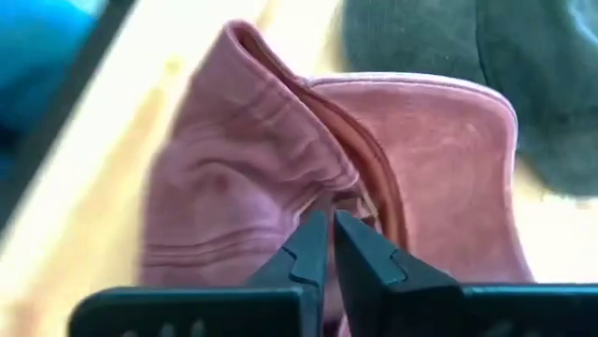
1. whats the distance to the red hat @ (279,168) from the gripper fingers
Something like 5.1 centimeters.
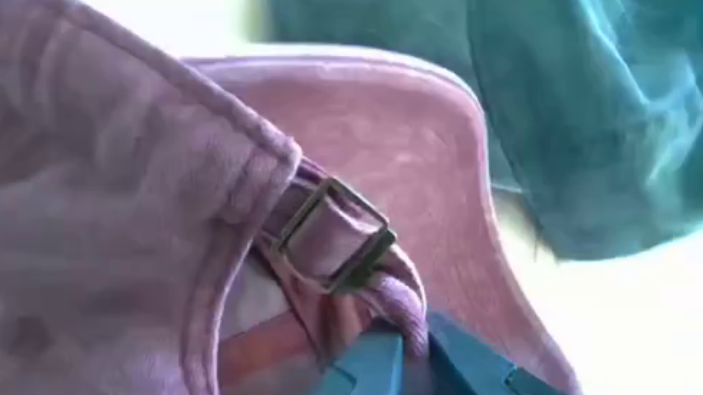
2. whats the distance to the brass buckle @ (332,234) from the gripper fingers
Something like 3.2 centimeters.
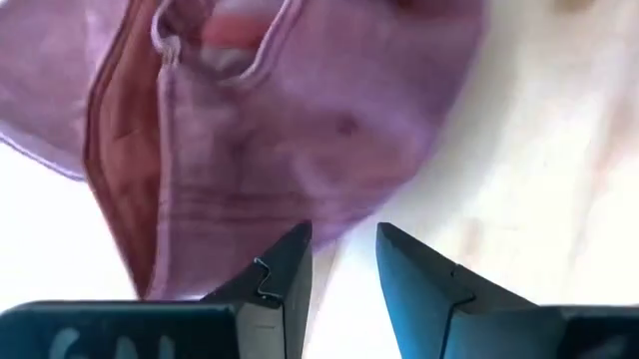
3. whats the distance to the little @ (290,170) from the gripper fingers
Something like 6.2 centimeters.
